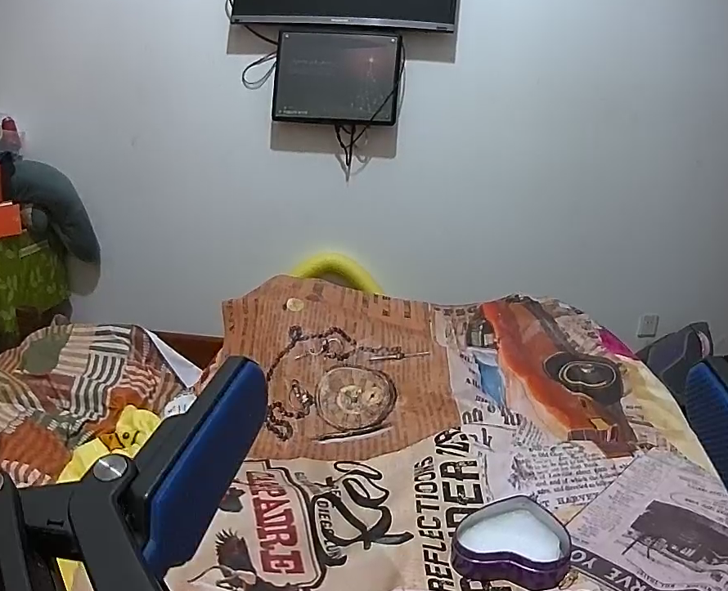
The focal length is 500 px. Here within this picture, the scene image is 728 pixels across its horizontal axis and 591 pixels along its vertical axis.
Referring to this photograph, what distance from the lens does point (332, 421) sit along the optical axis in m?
0.751

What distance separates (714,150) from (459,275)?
1107mm

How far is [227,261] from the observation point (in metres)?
1.685

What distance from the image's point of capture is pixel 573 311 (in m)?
1.011

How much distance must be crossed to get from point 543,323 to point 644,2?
1306 millimetres

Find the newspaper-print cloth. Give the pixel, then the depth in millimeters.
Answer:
(640, 502), 434 millimeters

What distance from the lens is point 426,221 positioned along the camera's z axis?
1632mm

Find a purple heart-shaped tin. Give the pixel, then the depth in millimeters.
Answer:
[513, 543], 386 millimeters

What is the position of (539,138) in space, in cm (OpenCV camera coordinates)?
(57.3, -51.7, 153.2)

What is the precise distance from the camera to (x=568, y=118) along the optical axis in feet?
4.937

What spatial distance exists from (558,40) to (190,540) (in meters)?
1.739

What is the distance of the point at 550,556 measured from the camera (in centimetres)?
35.8

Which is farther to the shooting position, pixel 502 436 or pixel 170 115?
pixel 170 115

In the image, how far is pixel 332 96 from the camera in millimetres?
1446

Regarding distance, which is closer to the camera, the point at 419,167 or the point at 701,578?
the point at 701,578

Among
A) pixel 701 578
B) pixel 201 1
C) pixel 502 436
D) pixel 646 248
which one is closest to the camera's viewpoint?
pixel 701 578

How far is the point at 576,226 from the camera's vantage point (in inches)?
63.93

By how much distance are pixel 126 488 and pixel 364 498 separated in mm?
475

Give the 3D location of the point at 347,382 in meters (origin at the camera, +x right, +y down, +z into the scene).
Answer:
(-0.030, 0.141, 0.810)
